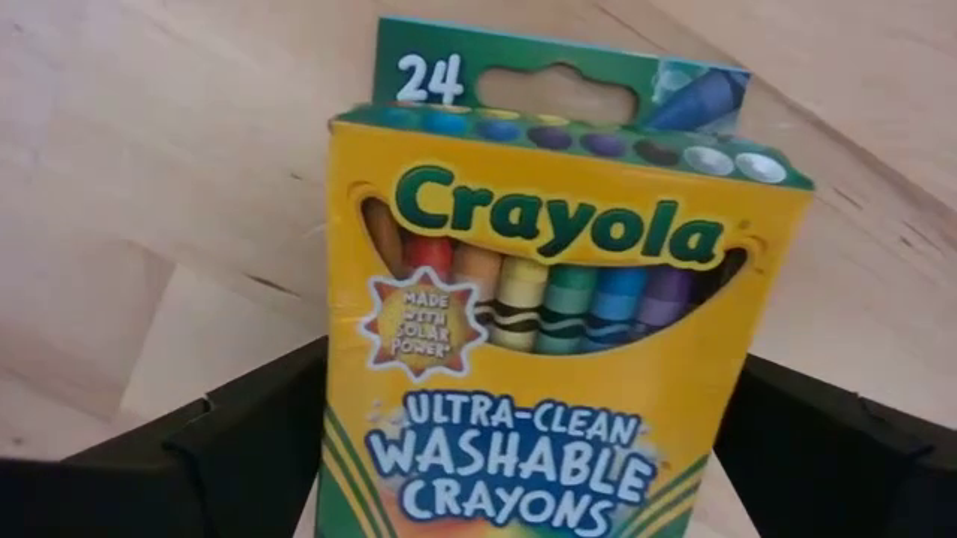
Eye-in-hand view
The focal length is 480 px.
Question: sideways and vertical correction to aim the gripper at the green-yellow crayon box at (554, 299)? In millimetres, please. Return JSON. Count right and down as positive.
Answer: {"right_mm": 2, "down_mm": -26}

